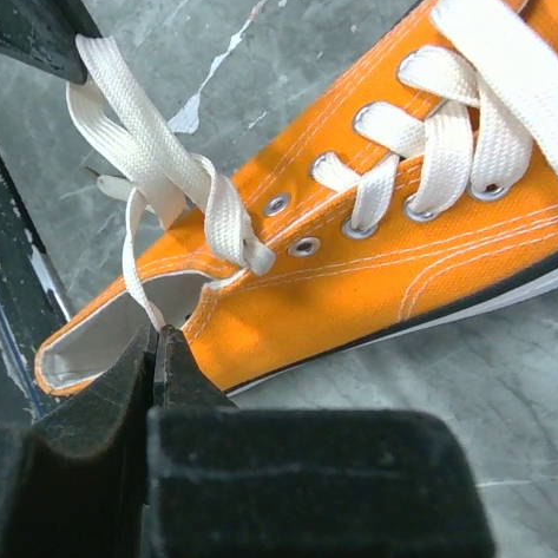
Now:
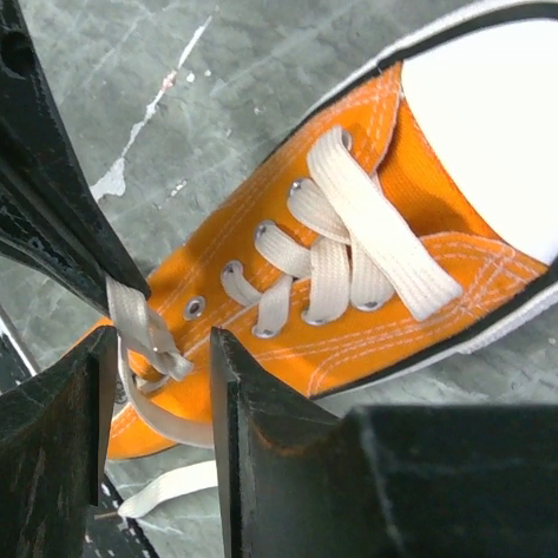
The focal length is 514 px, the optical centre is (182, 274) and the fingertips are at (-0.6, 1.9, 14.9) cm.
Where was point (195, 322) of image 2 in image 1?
[278, 216]
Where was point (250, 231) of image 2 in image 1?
[349, 117]
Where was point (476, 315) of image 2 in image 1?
out of view
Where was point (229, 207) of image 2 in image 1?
[323, 98]
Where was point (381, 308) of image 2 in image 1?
[505, 195]
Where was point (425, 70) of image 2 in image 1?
out of view
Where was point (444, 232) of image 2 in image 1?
out of view
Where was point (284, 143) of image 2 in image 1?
[396, 25]
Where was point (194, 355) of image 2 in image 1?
[276, 245]
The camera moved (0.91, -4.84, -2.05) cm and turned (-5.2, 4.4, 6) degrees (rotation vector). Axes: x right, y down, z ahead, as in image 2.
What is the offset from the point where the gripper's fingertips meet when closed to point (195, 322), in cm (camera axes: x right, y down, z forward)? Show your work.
In image 1: (278, 216)
Lens distortion: small
Corrected for the turn = (278, 216) rotated by (5.2, -4.4, -6) degrees = (230, 161)
Disparity in y = 161 - 322 = -161 px
Pixels from centre = 161 - 274 = -113 px
Depth = (focal length * move down - pixels from centre * move ahead) / disparity = (514 * (-4.84) - (-113) * (-2.05)) / (-161) = (-2487.76 - 231.65) / (-161) = -2719.41 / (-161) = 16.9 cm
Right of the camera = (x - centre x) * depth / focal length = (195 - 182) * 16.9 / 514 = 0.4 cm
Down from the camera = (y - centre y) * depth / focal length = (322 - 274) * 16.9 / 514 = 1.6 cm
From the fingertips = (right, down, depth) - fingertips = (0.4, 1.6, 16.9) - (-0.6, 1.9, 14.9) = (1.0, -0.3, 2.0) cm
Between the fingers? maybe
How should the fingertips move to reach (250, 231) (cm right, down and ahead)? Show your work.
In image 1: (349, 117)
Lens distortion: small
Corrected for the turn = (349, 117) rotated by (5.2, -4.4, -6) degrees = (291, 53)
Disparity in y = 53 - 231 = -178 px
Pixels from centre = 53 - 274 = -221 px
Depth = (focal length * move down - pixels from centre * move ahead) / disparity = (514 * (-4.84) - (-221) * (-2.05)) / (-178) = (-2487.76 - 453.05) / (-178) = -2940.81 / (-178) = 16.5 cm
Right of the camera = (x - centre x) * depth / focal length = (250 - 182) * 16.5 / 514 = 2.2 cm
Down from the camera = (y - centre y) * depth / focal length = (231 - 274) * 16.5 / 514 = -1.4 cm
From the fingertips = (right, down, depth) - fingertips = (2.2, -1.4, 16.5) - (-0.6, 1.9, 14.9) = (2.8, -3.3, 1.6) cm
Between the fingers? no
